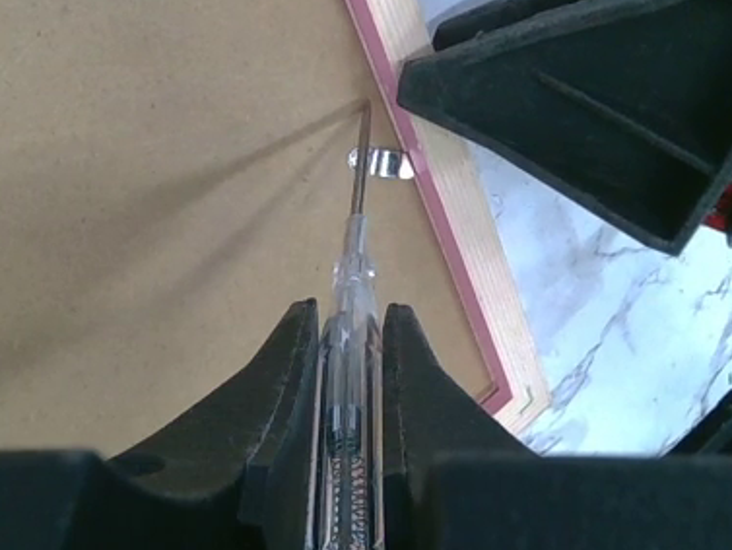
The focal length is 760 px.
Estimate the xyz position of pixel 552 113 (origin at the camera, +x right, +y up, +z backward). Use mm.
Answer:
(46, 40, -183)

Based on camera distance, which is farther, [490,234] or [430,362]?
[490,234]

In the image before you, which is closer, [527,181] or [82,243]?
[82,243]

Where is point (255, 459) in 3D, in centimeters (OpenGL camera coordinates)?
(-1.1, -1.8, -7.8)

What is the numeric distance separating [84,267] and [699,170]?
0.478ft

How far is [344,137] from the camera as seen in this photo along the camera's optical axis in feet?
0.69

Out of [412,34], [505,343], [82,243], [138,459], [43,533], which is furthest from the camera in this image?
[505,343]

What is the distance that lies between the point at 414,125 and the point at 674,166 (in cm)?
7.0

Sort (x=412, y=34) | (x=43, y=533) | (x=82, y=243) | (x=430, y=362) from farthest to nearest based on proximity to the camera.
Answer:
(x=412, y=34), (x=82, y=243), (x=430, y=362), (x=43, y=533)

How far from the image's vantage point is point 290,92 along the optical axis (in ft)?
0.65

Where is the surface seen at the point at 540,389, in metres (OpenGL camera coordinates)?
(0.061, -0.040, -0.267)

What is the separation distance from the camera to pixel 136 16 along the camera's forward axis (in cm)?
17.1

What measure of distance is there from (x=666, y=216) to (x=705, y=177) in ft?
0.05

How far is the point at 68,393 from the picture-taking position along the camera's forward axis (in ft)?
0.61

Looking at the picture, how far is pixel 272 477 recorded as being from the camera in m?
0.08

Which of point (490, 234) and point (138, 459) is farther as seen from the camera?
point (490, 234)

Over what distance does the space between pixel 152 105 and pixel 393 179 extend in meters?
0.07

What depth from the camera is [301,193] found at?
207mm

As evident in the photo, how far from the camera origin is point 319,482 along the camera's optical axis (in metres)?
0.11

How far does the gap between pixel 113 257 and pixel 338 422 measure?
9.0cm

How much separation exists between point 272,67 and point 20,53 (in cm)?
5.9

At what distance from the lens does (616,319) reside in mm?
312

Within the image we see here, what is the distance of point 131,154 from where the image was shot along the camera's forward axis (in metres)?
0.18
